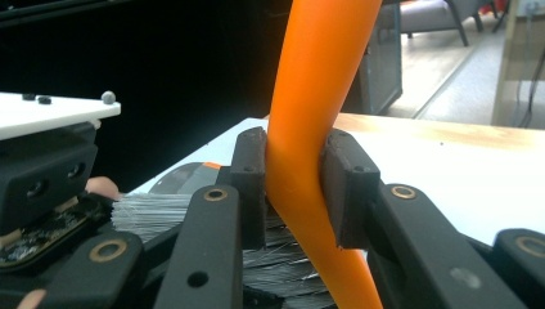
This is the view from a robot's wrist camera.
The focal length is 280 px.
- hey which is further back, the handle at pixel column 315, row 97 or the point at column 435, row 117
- The point at column 435, row 117, it's more distant.
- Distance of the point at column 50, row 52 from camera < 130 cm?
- Yes.
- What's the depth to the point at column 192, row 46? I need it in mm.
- Approximately 1113 mm.
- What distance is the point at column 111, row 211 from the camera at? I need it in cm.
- Roughly 14.4 cm.
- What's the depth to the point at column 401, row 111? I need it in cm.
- Depth: 186.3 cm.
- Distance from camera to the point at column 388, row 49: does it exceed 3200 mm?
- No.
